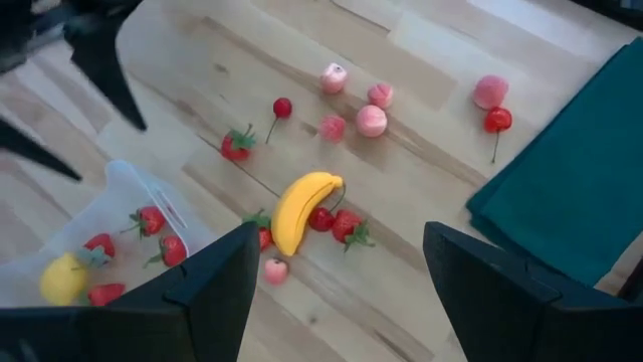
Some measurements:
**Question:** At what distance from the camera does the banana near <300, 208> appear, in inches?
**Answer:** ~12.9 inches

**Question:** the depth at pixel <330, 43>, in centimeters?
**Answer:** ~39.1 centimeters

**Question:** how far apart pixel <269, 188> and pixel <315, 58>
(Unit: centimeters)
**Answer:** ~16.4 centimeters

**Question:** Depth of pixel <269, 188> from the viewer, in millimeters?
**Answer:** ~369 millimeters

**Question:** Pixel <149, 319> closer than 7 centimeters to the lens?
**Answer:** Yes

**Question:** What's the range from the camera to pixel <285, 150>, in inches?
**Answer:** ~14.7 inches

